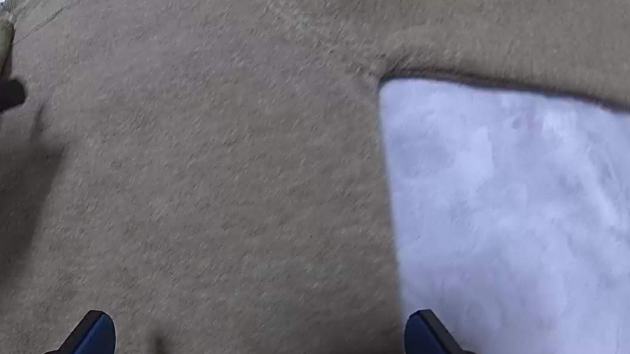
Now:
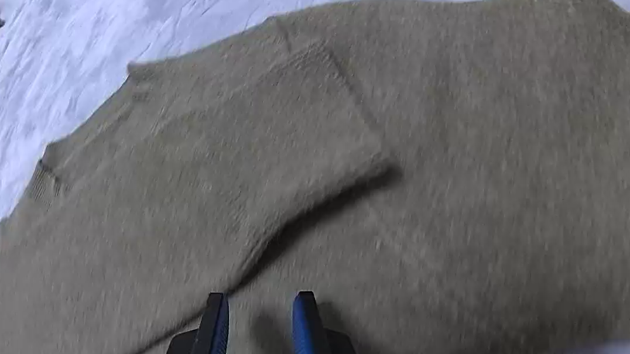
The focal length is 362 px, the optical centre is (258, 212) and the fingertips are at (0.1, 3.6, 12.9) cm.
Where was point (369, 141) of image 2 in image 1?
out of view
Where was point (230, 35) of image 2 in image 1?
out of view
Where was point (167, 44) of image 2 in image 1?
out of view
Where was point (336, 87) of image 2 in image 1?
out of view
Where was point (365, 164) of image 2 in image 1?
out of view
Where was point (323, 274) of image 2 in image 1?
[222, 26]
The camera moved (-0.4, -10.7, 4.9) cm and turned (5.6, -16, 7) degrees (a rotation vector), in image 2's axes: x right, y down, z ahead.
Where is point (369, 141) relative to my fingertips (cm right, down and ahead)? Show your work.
Same point in image 1: out of view, so can't triangulate
Estimated depth: about 13.7 cm
Right of the camera: about 4.4 cm
Down from the camera: about -2.8 cm
Offset = (right, down, depth) - fingertips = (4.4, -2.8, 13.7) - (0.1, 3.6, 12.9) = (4.3, -6.4, 0.8) cm
Between the fingers? no
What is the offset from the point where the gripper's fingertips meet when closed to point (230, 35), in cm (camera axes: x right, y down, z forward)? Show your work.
Same point in image 1: out of view, so can't triangulate
Estimated depth: about 19.6 cm
Right of the camera: about -1.7 cm
Down from the camera: about -10.5 cm
Offset = (right, down, depth) - fingertips = (-1.7, -10.5, 19.6) - (0.1, 3.6, 12.9) = (-1.8, -14.1, 6.7) cm
Between the fingers? no
